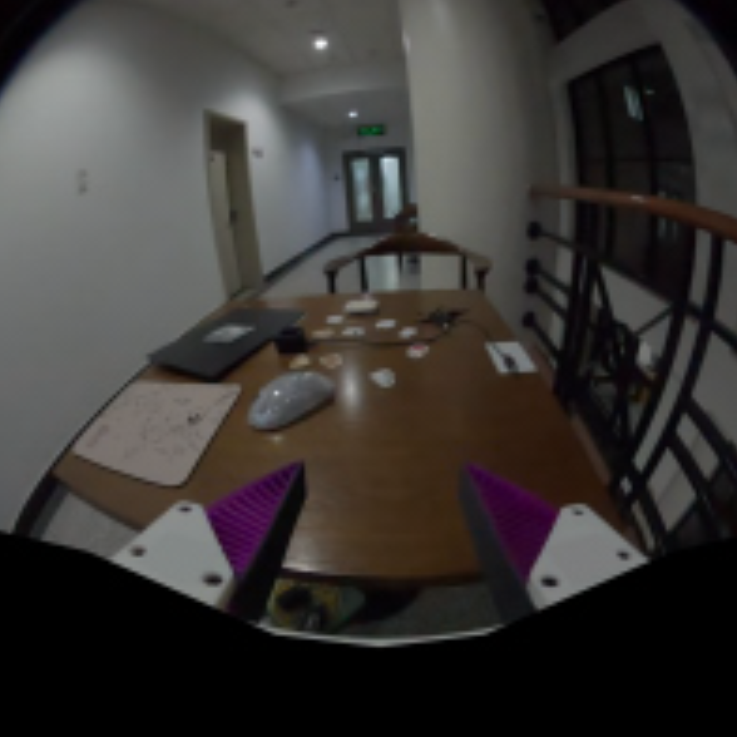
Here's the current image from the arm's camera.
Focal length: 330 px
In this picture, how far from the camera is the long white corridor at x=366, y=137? About 5.49 m
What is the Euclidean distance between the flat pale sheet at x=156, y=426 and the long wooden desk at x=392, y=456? About 0.34 m
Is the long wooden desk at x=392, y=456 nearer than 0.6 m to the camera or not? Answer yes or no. Yes
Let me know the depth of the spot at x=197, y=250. About 2.46 m
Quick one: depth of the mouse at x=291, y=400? About 0.41 m
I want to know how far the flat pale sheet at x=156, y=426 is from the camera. About 0.40 m
